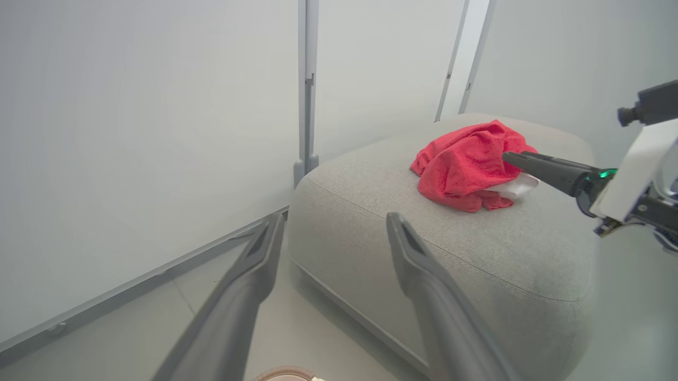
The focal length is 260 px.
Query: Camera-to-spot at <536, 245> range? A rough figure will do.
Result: ~0.37 meters.
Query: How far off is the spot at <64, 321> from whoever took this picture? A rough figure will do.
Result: ~0.58 meters.
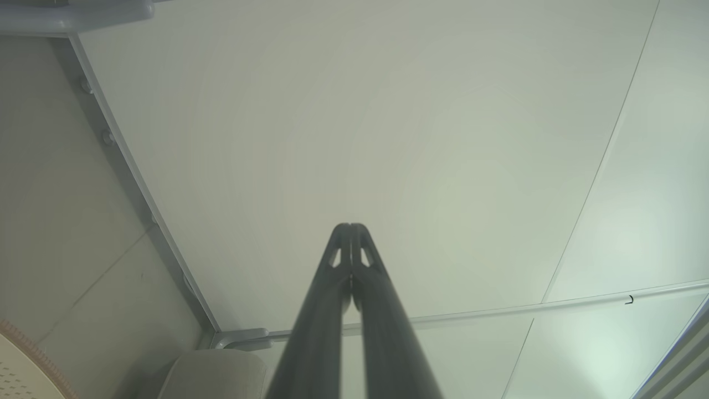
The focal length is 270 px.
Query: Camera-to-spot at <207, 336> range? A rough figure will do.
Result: ~0.98 meters.
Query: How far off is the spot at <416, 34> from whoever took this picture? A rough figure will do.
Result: ~0.53 meters.
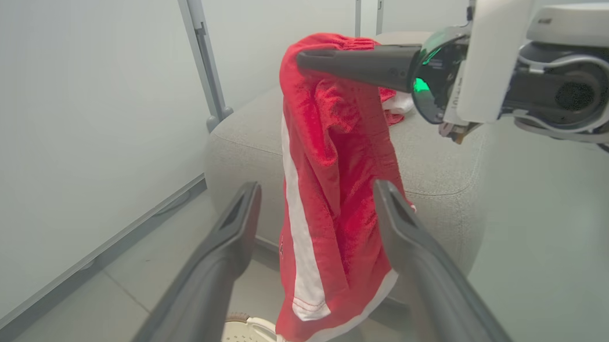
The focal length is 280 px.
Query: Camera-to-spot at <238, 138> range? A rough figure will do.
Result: ~0.57 meters.
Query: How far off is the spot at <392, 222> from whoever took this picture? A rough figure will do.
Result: ~0.08 meters.
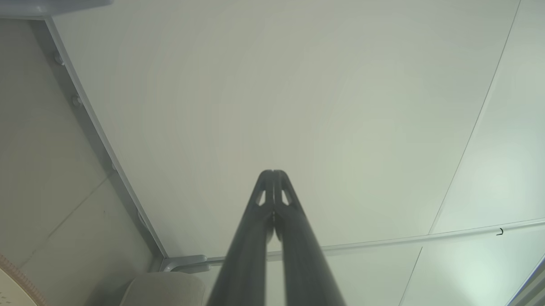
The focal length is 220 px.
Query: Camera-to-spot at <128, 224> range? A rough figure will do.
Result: ~0.84 meters.
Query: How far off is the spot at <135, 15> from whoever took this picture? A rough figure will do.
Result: ~0.52 meters.
